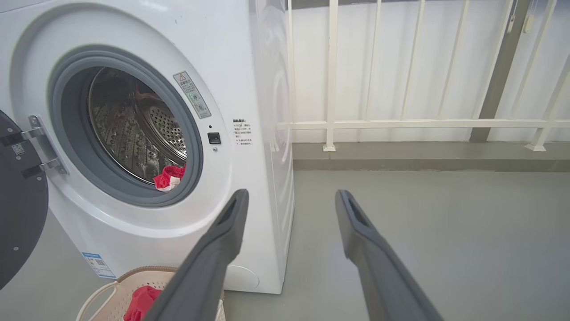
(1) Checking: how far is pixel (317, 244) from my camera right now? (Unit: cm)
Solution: 67.9 cm
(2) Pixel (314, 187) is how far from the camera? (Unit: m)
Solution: 0.944 m
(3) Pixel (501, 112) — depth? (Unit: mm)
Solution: 966 mm
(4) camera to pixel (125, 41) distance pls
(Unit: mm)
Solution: 325 mm
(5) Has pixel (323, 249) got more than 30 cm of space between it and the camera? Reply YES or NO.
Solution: YES
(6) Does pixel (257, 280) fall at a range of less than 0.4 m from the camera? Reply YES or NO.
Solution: NO
